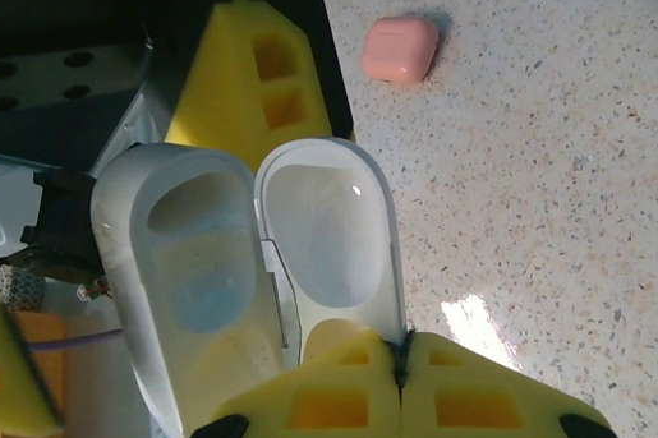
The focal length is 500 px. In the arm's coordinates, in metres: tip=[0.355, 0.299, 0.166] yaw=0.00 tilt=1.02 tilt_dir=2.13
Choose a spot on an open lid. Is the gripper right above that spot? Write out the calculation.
Open lid: pixel (329, 234)
Spot straight below the gripper: (649, 355)
Offset right in the picture ≈ 0.002 m
Offset up in the picture ≈ 0.021 m
Picture right, in the arm's axes = (cos(yaw), sin(yaw)) = (cos(0.00), sin(0.00)) = (1.000, 0.000)
Picture up, in the arm's axes = (-sin(yaw), cos(yaw)) = (0.000, 1.000)
Move = offset right × picture right + offset up × picture up = 0.002 × (1.000, 0.000) + 0.021 × (0.000, 1.000) = (0.002, 0.021) m
Target = tip + move = (0.355, 0.299) + (0.002, 0.021) = (0.357, 0.320) m
Distance to move = √(0.002² + 0.021²) = 0.021 m
Lined up (within 0.02 m)? 0.021 ≥ 0.02, so no
